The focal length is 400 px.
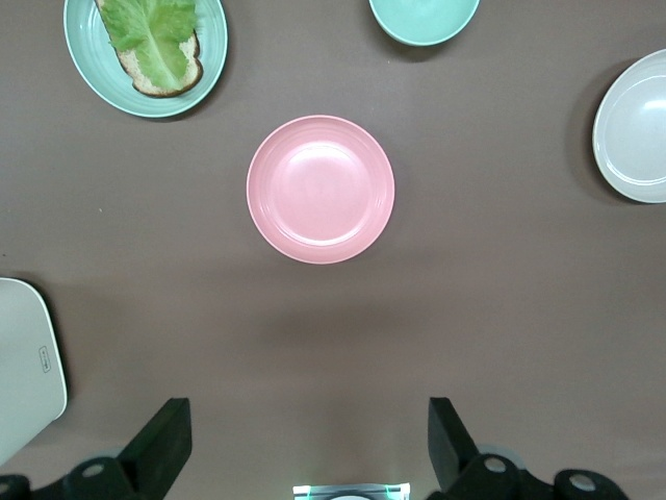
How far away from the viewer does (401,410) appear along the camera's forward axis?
63.7 centimetres

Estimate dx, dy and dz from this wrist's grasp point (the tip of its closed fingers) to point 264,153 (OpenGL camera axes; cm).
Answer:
(-8.4, 19.5, -36.6)

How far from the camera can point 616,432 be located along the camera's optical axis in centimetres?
65.0

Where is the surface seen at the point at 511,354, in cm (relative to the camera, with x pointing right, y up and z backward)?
(27.0, -15.4, -61.9)

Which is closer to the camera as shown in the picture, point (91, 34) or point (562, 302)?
point (91, 34)

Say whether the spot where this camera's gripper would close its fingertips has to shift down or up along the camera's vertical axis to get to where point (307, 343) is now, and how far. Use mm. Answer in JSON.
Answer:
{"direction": "down", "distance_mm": 72}

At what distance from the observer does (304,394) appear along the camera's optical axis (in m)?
0.630

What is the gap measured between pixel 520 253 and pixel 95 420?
70.7 centimetres

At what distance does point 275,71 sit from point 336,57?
0.271ft

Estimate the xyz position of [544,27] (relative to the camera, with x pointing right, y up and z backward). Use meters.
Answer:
(0.271, 0.295, -0.520)

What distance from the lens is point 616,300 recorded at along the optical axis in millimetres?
602

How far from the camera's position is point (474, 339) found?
612 mm

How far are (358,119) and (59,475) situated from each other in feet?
2.423

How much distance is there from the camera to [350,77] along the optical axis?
0.533m

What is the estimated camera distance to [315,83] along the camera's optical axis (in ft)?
1.752

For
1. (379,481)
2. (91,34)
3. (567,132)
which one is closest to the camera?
(91,34)

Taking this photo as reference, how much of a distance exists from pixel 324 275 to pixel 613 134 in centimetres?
44.0

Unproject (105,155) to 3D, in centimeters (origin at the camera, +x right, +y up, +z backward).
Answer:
(-31.6, 13.6, -54.9)

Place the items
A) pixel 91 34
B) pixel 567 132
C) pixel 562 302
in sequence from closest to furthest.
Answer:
pixel 91 34 < pixel 567 132 < pixel 562 302

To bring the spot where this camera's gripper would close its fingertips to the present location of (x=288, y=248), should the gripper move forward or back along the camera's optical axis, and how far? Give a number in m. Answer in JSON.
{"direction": "forward", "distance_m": 0.395}

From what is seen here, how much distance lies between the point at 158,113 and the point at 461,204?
427mm

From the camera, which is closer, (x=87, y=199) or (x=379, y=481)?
(x=87, y=199)

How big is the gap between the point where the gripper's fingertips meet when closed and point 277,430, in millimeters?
534

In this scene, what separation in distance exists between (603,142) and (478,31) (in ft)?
0.733

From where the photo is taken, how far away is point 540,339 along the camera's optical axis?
614 millimetres

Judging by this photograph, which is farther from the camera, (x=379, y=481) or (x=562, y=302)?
(x=379, y=481)

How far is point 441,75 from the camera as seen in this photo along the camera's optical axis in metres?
0.532
